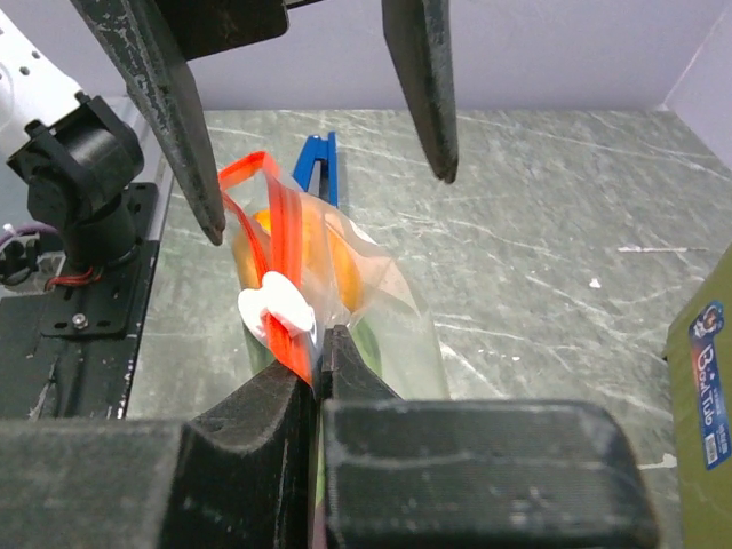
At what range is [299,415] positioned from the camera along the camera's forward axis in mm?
79

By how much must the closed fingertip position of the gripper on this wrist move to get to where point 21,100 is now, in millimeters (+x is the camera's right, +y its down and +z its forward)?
(-227, -139, 181)

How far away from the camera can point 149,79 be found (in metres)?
0.12

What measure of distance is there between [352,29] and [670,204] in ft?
1.45

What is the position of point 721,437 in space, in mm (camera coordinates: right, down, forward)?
(218, 100, 313)

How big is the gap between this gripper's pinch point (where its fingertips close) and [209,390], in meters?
0.28

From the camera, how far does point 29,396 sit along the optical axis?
0.37 m

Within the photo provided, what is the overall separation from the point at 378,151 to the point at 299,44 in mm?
171

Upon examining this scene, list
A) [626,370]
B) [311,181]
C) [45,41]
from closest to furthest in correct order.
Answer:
[626,370]
[311,181]
[45,41]

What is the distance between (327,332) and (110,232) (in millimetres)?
365

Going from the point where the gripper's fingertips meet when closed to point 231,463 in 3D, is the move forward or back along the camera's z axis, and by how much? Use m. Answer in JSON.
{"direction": "back", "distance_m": 0.106}

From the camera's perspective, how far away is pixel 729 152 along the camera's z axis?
0.67 meters

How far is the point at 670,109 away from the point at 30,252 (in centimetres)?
88.0

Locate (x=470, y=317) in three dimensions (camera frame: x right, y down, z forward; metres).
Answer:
(0.096, 0.040, 0.464)

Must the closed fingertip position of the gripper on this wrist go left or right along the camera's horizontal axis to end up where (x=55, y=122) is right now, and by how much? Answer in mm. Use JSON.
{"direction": "left", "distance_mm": 212}

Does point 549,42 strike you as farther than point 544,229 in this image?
Yes

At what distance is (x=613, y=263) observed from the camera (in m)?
0.53

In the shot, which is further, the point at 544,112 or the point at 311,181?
the point at 544,112

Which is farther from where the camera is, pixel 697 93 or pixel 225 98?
pixel 697 93

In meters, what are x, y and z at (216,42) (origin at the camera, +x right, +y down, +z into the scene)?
(-0.052, -0.080, 0.169)

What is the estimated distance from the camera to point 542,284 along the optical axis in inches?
19.67

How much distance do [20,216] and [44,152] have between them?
0.20 meters

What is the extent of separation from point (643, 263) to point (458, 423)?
1.881 feet

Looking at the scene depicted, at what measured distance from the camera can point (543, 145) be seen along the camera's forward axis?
0.66 metres

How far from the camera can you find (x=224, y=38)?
6.60 inches

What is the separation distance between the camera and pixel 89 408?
1.214ft

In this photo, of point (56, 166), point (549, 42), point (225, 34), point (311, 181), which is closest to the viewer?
point (225, 34)
